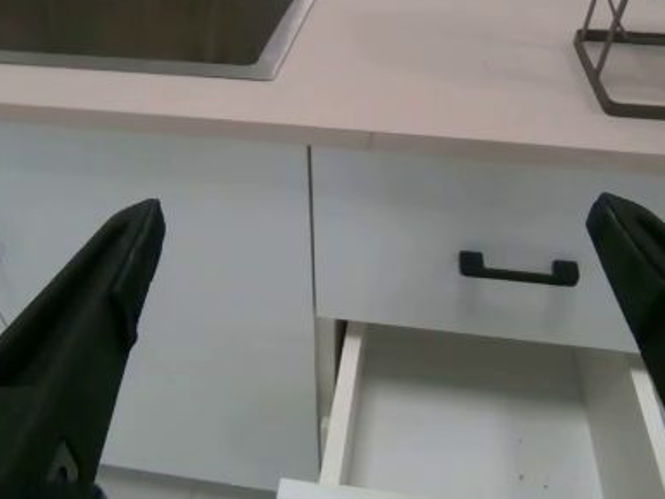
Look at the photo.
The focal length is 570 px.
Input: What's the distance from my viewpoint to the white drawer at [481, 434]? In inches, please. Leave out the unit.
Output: 26.7
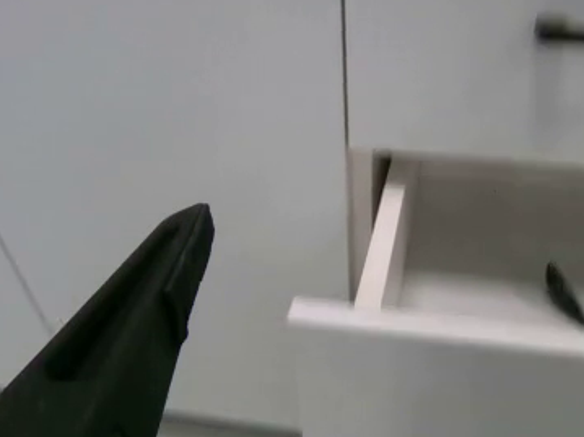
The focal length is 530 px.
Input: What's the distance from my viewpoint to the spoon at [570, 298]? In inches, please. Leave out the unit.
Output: 19.3
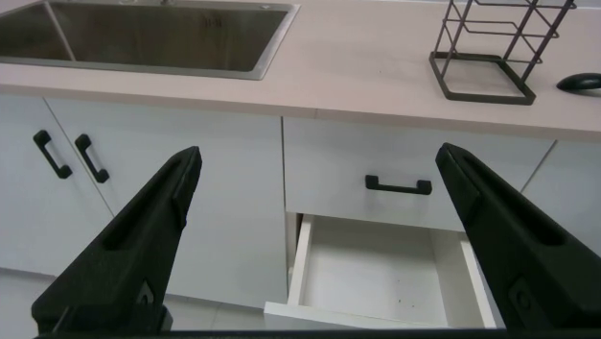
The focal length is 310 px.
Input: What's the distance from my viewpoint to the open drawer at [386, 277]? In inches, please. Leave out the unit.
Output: 26.7
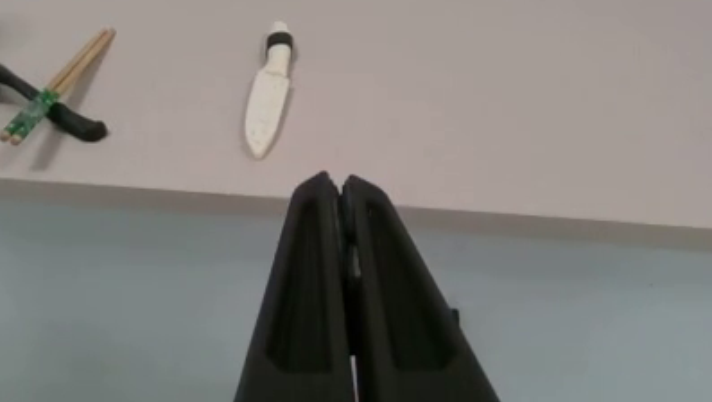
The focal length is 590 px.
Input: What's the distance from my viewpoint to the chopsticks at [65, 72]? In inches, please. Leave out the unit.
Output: 17.6
